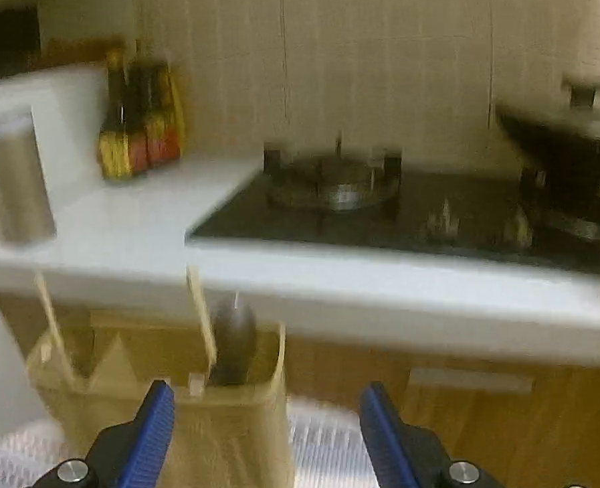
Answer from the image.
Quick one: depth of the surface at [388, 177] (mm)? about 636 millimeters
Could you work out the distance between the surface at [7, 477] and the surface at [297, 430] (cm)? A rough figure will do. about 30 centimeters
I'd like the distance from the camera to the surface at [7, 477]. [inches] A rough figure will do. about 11 inches
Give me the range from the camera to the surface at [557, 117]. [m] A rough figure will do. about 0.47 meters
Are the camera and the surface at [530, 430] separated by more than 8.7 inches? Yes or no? yes
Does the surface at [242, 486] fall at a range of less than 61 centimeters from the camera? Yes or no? yes
